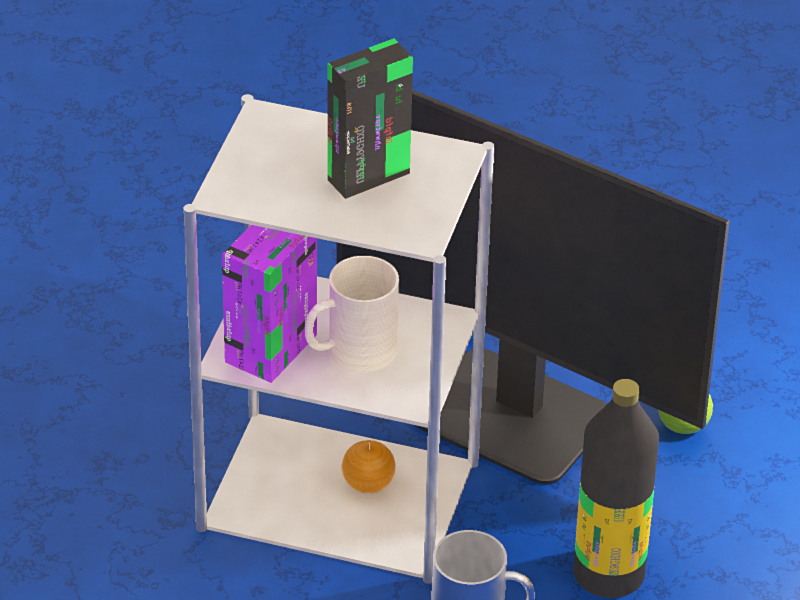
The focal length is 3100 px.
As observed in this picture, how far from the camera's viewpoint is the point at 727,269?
4203 mm

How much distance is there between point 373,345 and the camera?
3.632 m

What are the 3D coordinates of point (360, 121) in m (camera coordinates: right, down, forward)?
(-0.044, -0.198, 3.431)

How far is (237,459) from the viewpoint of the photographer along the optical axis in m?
3.910

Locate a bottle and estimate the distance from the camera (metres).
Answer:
(616, 496), 3.637 metres

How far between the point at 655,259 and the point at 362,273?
0.347 meters

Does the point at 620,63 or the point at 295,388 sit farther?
the point at 620,63

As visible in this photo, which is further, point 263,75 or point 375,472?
point 263,75

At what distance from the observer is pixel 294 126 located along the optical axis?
3.589m

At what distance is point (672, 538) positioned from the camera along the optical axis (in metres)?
3.831

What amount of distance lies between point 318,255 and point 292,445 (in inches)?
14.65

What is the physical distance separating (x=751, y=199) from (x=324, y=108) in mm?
627

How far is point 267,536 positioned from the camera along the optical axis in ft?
12.510

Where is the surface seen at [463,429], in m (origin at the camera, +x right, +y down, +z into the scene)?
(0.081, 0.165, 3.952)

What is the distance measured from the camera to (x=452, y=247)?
12.635 ft

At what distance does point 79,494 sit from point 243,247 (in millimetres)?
486

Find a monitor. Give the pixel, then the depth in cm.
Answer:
[569,295], 378.2 cm

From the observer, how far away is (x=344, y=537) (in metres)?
3.814

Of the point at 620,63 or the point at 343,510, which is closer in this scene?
the point at 343,510
